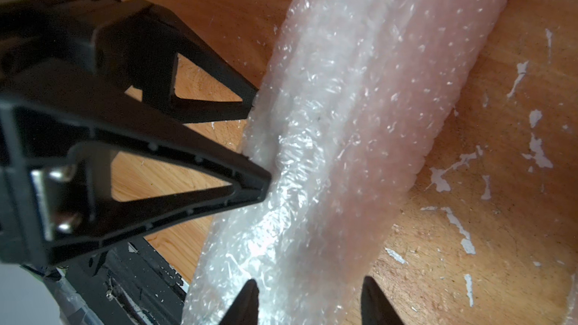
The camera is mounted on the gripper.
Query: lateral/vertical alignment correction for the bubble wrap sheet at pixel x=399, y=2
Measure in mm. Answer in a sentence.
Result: Before approaching the bubble wrap sheet at pixel x=399, y=2, the arm must first move 34 mm to the right and 92 mm up.
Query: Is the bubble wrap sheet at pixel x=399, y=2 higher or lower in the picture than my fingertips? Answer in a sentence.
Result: In the picture, the bubble wrap sheet at pixel x=399, y=2 appears higher than the fingertips.
